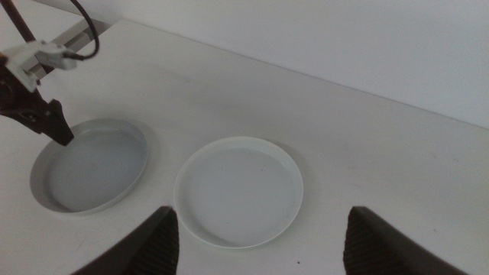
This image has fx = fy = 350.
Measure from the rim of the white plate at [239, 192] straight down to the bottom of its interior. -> 0.6 inches
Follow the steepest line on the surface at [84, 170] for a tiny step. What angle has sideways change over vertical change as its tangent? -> 89 degrees
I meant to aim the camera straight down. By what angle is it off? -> 38 degrees
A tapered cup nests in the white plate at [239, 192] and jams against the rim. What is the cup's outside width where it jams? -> 6.9 inches
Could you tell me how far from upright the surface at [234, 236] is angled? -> 86 degrees
